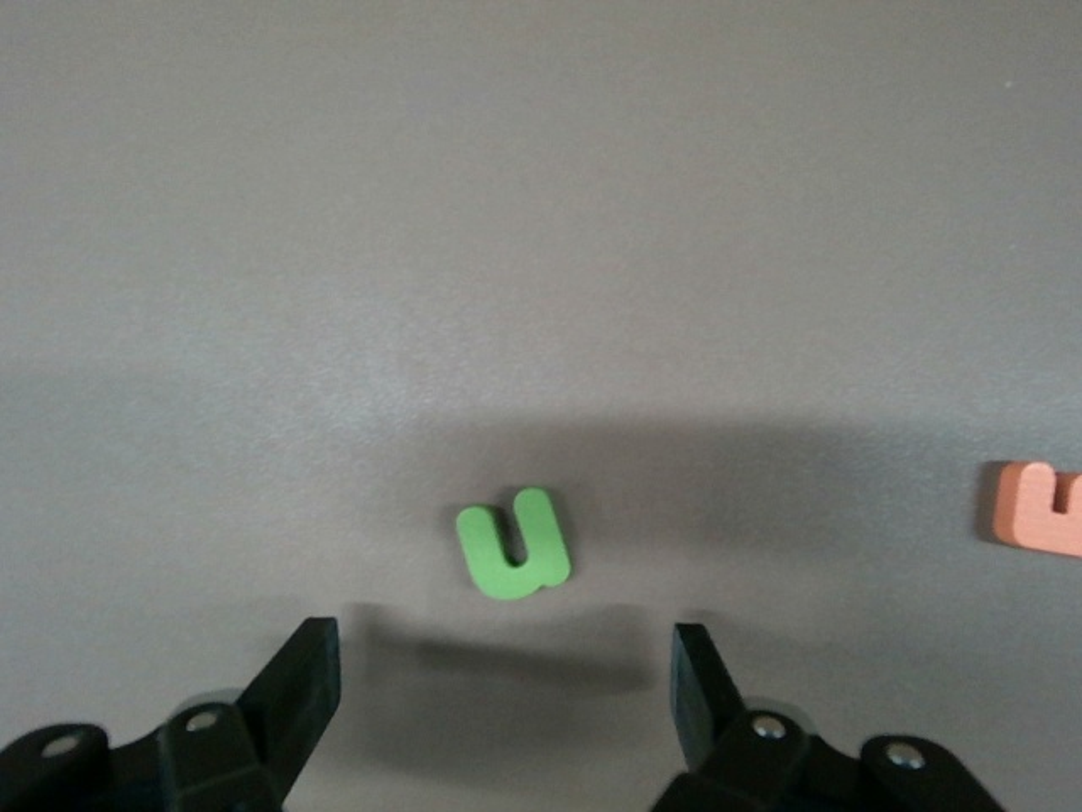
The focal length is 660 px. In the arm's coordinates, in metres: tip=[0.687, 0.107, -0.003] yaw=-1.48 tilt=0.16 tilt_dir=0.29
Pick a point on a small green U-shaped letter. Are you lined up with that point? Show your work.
Small green U-shaped letter: at (504, 579)
Going straight down, the gripper lands at: (505, 661)
Error right in the image: about 0.001 m
Error up in the image: about 0.022 m
Image right, in the arm's axes = (cos(yaw), sin(yaw)) = (cos(-1.48), sin(-1.48)) = (0.091, -0.996)
Image up, in the arm's axes = (-sin(yaw), cos(yaw)) = (0.996, 0.091)
Move = error right * image right + error up * image up = 0.001 * (0.091, -0.996) + 0.022 * (0.996, 0.091) = (0.022, 0.001) m
Target = tip + move = (0.687, 0.107) + (0.022, 0.001) = (0.709, 0.108) m
Distance to move = sqrt(0.022^2 + 0.001^2) = 0.022 m
Lined up (within 0.02 m)? 0.022 >= 0.02, so no
